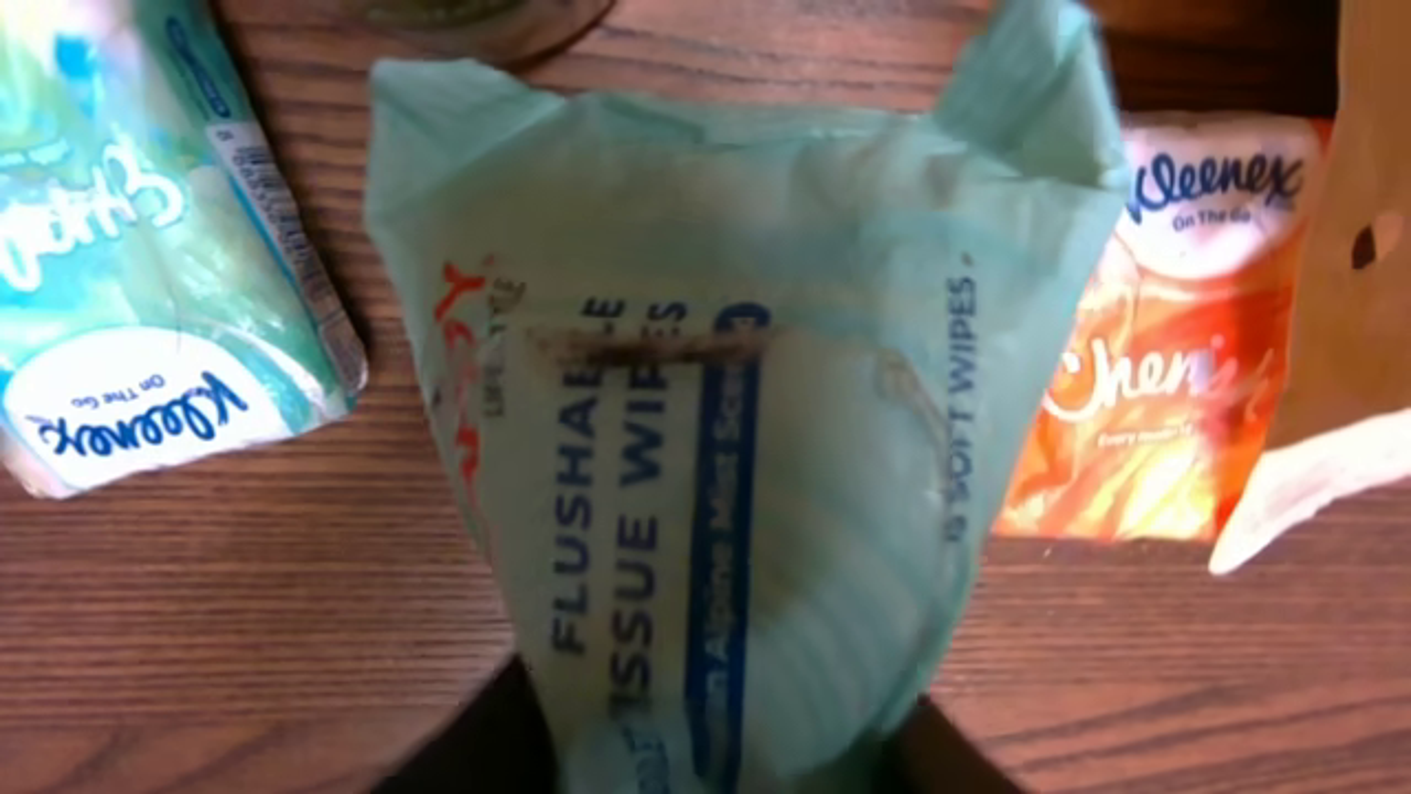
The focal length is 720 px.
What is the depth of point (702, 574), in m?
0.062
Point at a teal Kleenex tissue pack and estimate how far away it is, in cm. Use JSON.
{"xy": [133, 265], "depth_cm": 10.3}
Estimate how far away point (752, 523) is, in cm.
6.3
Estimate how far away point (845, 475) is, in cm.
6.4
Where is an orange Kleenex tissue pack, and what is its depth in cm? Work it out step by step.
Location: (1158, 331)
Opposite edges: (1113, 539), (1247, 114)
Size in the image = √((1247 - 1113)² + (539 - 114)²) = 446 px
Actual size ≈ 7.4 cm
Distance = focal length × actual size / size in the image = 720 × 7.4 / 446 = 11.9 cm
